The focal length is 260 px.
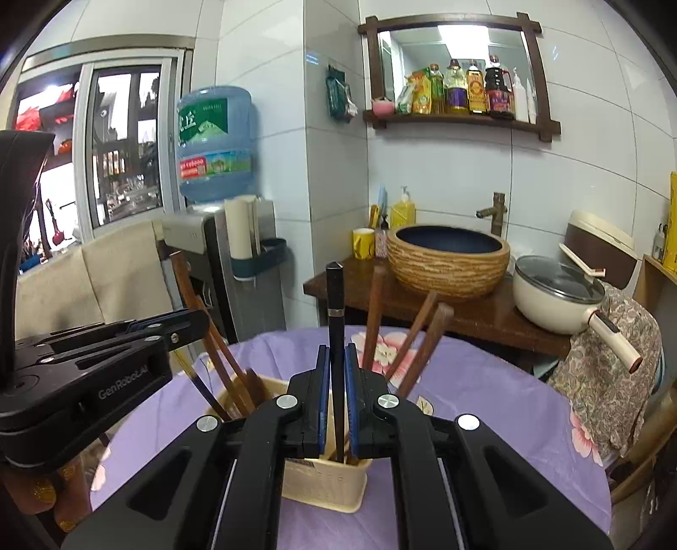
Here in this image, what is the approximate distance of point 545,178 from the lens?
2.134 feet

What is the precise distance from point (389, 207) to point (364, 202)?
108 millimetres

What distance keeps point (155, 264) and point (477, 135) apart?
1.28 m

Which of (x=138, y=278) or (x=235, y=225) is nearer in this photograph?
(x=235, y=225)

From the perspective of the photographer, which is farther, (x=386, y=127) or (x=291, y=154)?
(x=386, y=127)

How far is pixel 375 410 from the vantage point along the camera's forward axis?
0.248 ft

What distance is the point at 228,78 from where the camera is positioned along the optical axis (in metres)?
0.72

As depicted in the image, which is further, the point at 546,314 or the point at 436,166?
the point at 436,166

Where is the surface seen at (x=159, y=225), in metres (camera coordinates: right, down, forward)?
(-0.660, -0.220, 0.779)

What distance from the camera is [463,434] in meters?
0.06

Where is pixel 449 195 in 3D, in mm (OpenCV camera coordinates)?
(426, -344, 888)

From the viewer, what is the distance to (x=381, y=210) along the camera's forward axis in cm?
101.4

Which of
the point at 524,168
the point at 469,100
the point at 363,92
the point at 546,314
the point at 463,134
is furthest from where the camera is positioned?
the point at 363,92

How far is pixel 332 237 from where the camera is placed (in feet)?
2.97

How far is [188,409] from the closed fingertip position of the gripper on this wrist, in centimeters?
36.7

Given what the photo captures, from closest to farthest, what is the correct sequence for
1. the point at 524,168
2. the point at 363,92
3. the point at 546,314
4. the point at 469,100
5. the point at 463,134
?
the point at 546,314, the point at 469,100, the point at 524,168, the point at 463,134, the point at 363,92

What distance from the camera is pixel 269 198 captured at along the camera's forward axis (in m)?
0.84

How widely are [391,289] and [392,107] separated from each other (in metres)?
0.67

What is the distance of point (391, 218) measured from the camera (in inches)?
38.22

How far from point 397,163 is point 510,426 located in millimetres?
967

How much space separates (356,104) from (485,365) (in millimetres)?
984

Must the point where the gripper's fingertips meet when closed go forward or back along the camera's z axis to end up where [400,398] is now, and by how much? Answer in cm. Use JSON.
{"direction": "back", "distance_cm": 5.0}

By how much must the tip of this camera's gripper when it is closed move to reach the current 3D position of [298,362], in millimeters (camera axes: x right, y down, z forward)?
(-72, 104, 325)

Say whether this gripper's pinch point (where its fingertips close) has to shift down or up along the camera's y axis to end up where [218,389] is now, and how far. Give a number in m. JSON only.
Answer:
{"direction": "down", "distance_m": 0.144}

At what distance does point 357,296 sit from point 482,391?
428 millimetres

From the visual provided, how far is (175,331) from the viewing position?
0.381 feet

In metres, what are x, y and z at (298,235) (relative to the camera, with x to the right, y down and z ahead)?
(-0.129, -0.162, 0.834)
